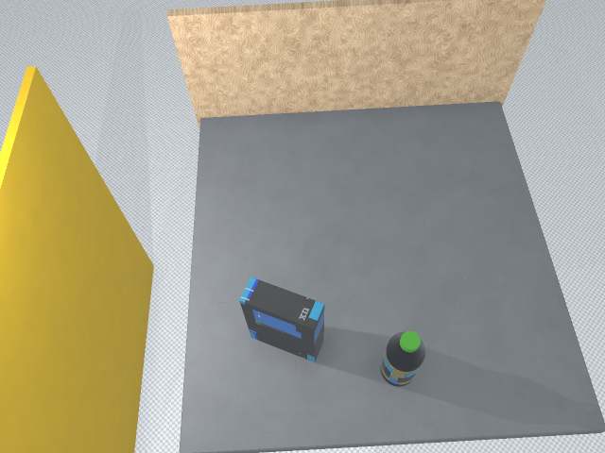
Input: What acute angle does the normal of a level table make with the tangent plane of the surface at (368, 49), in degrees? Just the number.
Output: 0
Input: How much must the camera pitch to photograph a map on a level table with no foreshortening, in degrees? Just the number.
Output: 31
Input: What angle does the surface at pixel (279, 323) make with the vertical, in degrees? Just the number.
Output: 0
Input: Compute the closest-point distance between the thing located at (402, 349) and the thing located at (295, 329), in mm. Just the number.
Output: 111
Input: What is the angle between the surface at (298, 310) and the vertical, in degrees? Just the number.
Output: 90
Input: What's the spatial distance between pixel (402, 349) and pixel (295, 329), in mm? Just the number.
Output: 170
